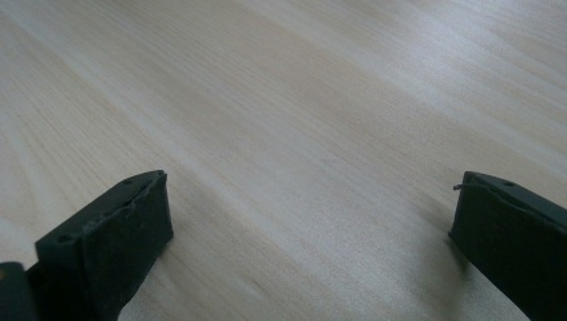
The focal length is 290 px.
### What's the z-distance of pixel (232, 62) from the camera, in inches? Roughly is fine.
5in

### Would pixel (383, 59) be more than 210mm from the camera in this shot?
no

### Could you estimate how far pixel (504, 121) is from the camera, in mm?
120mm

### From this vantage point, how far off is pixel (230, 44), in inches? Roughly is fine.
5in

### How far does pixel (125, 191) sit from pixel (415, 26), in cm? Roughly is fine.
15cm

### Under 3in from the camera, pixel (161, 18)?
no

